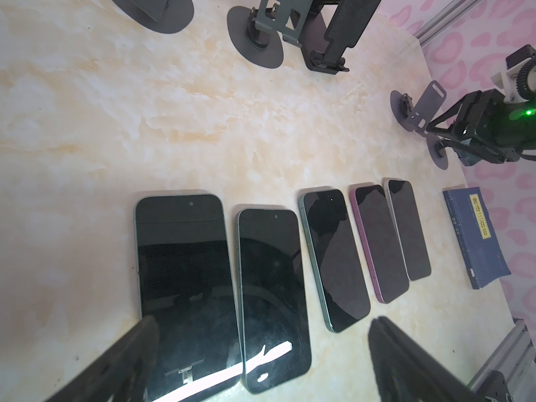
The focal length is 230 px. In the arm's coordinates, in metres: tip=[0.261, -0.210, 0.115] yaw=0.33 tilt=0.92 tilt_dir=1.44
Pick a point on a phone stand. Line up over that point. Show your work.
Phone stand: pixel (170, 18)
Going straight down, the gripper lands at: (195, 309)
Offset right in the picture ~ -0.050 m
Offset up in the picture ~ 0.264 m
Picture right, in the arm's axes = (cos(yaw), sin(yaw)) = (cos(0.33), sin(0.33)) = (0.946, 0.324)
Picture up, in the arm's axes = (-sin(yaw), cos(yaw)) = (-0.324, 0.946)
Move = offset right * picture right + offset up * picture up = -0.050 * (0.946, 0.324) + 0.264 * (-0.324, 0.946) = (-0.133, 0.234) m
Goal = tip + move = (0.261, -0.210) + (-0.133, 0.234) = (0.128, 0.024) m
Distance to move = sqrt((-0.133)**2 + 0.234**2) = 0.269 m
Lined up before moving (within 0.02 m)? 0.269 >= 0.02, so no
